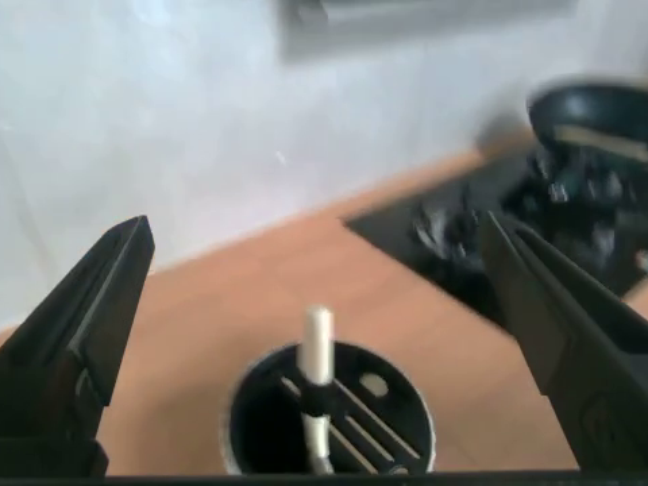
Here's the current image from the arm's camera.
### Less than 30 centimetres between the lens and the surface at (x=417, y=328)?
no

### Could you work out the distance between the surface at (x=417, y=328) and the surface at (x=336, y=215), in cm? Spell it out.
thirty-two centimetres

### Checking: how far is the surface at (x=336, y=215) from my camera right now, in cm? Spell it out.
eighty-nine centimetres

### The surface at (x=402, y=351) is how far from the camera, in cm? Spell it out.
sixty-two centimetres

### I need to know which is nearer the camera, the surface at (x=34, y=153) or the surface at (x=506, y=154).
the surface at (x=34, y=153)

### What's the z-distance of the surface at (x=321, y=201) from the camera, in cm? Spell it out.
ninety-three centimetres

